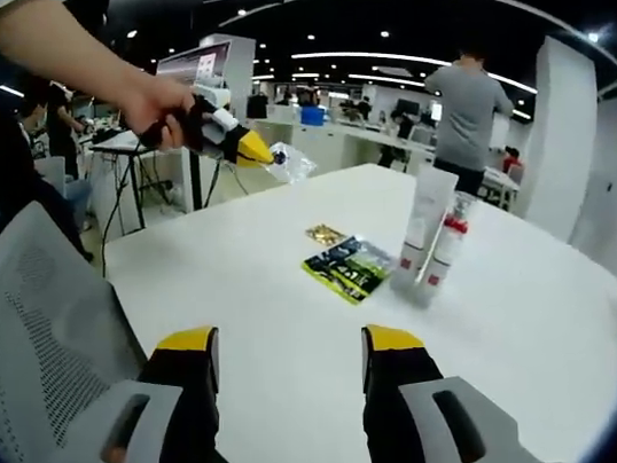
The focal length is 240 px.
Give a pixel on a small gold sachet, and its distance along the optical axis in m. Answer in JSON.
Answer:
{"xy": [325, 234], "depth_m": 0.493}

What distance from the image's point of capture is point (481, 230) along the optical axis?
605 mm

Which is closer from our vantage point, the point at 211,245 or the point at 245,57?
the point at 211,245

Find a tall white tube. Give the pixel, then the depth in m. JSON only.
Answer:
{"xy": [426, 222], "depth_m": 0.312}

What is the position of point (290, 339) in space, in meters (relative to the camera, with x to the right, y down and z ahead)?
(-0.019, 0.127, 0.265)

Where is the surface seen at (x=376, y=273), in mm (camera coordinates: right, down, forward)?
(114, 70, 390)

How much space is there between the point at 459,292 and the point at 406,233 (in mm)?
166

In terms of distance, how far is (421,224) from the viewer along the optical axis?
314 millimetres

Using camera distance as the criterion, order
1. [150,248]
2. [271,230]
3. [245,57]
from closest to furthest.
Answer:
[150,248]
[271,230]
[245,57]

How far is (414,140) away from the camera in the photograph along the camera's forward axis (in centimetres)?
323.3

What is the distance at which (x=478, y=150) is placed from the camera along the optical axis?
1.172 metres

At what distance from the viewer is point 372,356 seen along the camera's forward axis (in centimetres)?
8.2

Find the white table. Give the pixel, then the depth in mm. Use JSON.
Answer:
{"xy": [265, 331], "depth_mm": 270}

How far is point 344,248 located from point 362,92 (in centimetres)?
593.2

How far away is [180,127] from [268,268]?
0.815ft

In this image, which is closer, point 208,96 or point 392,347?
point 392,347

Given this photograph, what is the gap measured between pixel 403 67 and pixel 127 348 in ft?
21.258

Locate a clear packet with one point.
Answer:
(290, 162)

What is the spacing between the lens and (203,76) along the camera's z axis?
1.702ft

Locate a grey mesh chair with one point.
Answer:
(36, 331)

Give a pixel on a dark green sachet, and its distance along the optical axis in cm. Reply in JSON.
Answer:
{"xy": [348, 268], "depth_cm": 39.5}

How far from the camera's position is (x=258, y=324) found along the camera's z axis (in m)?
0.278

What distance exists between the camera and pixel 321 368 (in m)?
0.234
